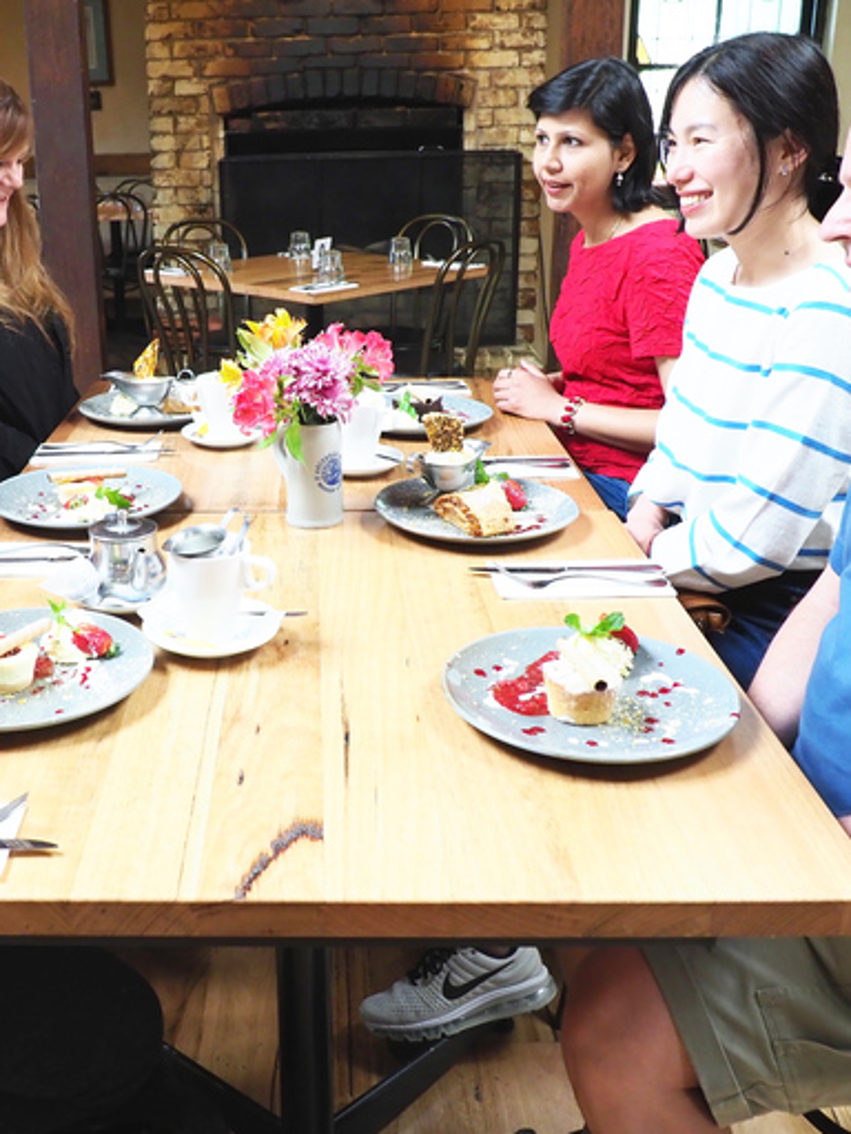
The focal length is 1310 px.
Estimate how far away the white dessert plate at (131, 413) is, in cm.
250.0
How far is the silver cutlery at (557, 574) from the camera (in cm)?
159.9
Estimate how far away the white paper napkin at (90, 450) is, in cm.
224.8
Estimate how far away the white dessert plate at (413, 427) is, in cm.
240.4
